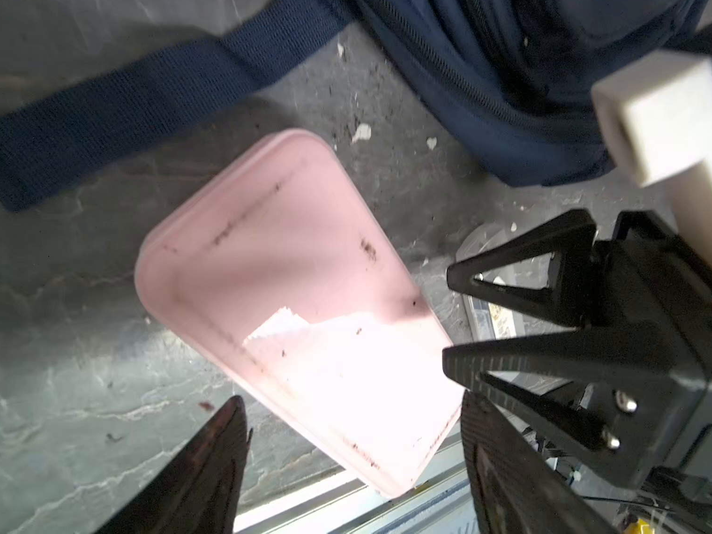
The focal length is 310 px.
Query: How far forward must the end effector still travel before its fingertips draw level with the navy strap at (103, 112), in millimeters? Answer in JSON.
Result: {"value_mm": 59}
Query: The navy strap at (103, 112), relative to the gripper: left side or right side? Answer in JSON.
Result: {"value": "left"}
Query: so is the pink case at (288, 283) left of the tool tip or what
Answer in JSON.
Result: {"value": true}
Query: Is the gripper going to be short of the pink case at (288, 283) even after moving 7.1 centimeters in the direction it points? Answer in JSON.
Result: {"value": false}
